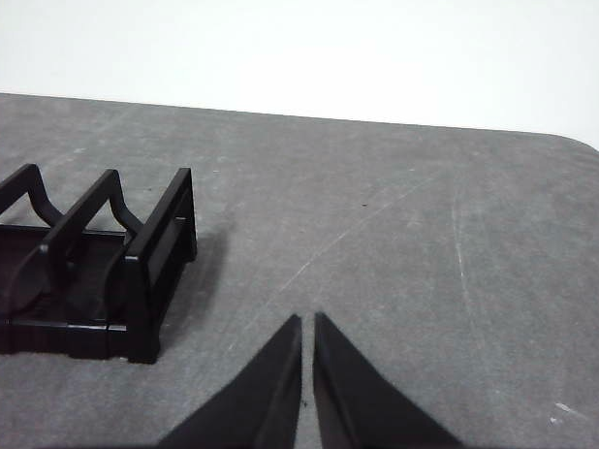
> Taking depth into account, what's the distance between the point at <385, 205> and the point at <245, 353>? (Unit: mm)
248 millimeters
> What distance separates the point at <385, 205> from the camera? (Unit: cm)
46.7 centimeters
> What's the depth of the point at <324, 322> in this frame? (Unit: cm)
11.4 centimeters
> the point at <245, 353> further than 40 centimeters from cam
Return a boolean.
False
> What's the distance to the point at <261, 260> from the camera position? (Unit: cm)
36.8 centimeters
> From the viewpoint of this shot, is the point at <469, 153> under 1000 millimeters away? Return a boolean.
True
